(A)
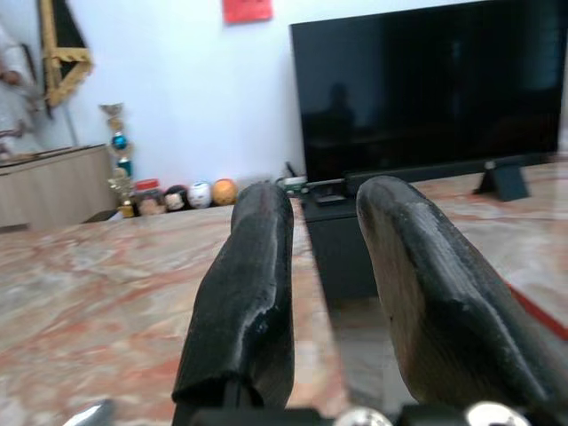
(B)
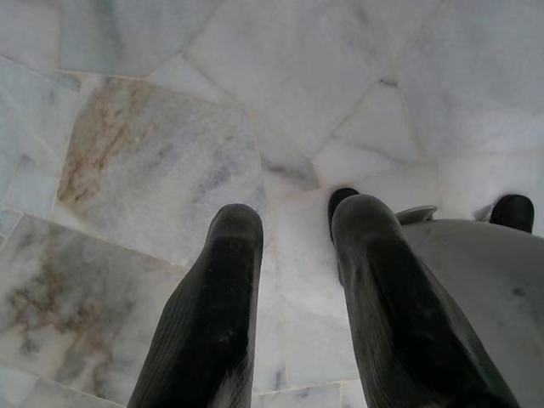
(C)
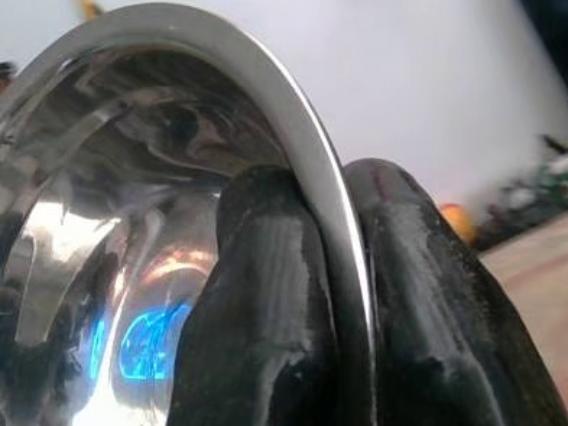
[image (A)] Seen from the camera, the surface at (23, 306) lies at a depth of 0.534 meters.
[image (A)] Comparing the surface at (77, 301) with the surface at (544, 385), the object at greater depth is the surface at (77, 301).
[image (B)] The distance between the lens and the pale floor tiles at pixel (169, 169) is 0.669 meters.
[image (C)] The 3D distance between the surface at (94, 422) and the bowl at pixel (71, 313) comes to 0.031 meters.
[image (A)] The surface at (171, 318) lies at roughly 0.448 meters from the camera.
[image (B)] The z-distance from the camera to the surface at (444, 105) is 0.630 meters.
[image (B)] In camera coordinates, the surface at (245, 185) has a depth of 0.660 meters.
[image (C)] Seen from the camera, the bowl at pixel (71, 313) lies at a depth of 0.166 meters.
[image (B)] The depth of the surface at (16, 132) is 0.690 meters.
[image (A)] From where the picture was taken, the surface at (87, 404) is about 0.323 meters away.
